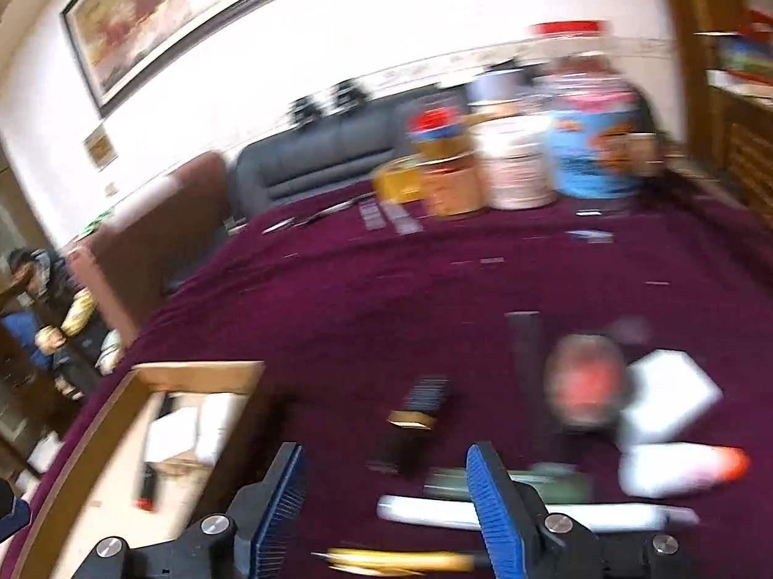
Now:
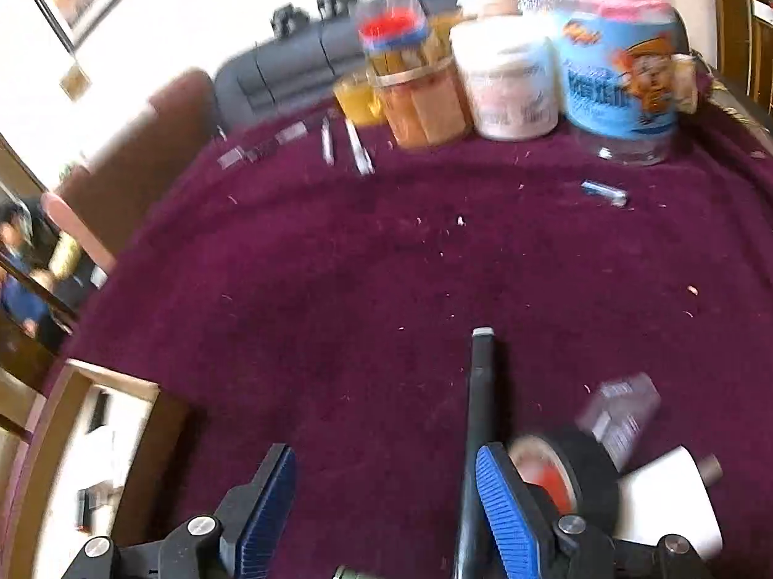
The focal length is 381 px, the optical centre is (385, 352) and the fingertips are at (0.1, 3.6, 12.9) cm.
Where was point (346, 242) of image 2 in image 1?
[403, 280]
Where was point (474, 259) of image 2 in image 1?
[504, 282]
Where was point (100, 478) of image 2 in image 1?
[178, 450]
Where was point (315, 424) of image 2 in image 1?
[396, 398]
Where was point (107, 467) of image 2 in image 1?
[190, 438]
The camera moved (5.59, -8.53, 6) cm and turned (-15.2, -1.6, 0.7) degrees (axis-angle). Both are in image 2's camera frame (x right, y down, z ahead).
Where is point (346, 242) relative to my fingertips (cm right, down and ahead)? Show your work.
Match in image 1: (403, 280)
Lens distortion: small
Without the rotation = (403, 280) rotated by (15.2, 1.6, -0.7) degrees = (414, 166)
Disparity in y = 166 - 242 = -76 px
Pixels from centre = 166 - 352 = -186 px
Depth = (focal length * move down - pixels from centre * move ahead) / disparity = (381 * (-8.53) - (-186) * 6) / (-76) = (-3249.93 - (-1116)) / (-76) = -2133.93 / (-76) = 28.1 cm
Right of the camera ≈ -2.9 cm
Down from the camera ≈ -8.3 cm
Offset = (right, down, depth) - fingertips = (-2.9, -8.3, 28.1) - (0.1, 3.6, 12.9) = (-3.0, -11.9, 15.2) cm
Between the fingers? no
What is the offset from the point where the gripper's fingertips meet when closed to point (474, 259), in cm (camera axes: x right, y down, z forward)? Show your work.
Match in image 1: (504, 282)
Lens distortion: small
Without the rotation = (504, 282) rotated by (15.2, 1.6, -0.7) degrees = (526, 166)
Disparity in y = 166 - 259 = -93 px
Pixels from centre = 166 - 352 = -186 px
Depth = (focal length * move down - pixels from centre * move ahead) / disparity = (381 * (-8.53) - (-186) * 6) / (-93) = (-3249.93 - (-1116)) / (-93) = -2133.93 / (-93) = 22.9 cm
Right of the camera ≈ 5.6 cm
Down from the camera ≈ -5.8 cm
Offset = (right, down, depth) - fingertips = (5.6, -5.8, 22.9) - (0.1, 3.6, 12.9) = (5.5, -9.4, 10.0) cm
Between the fingers? no
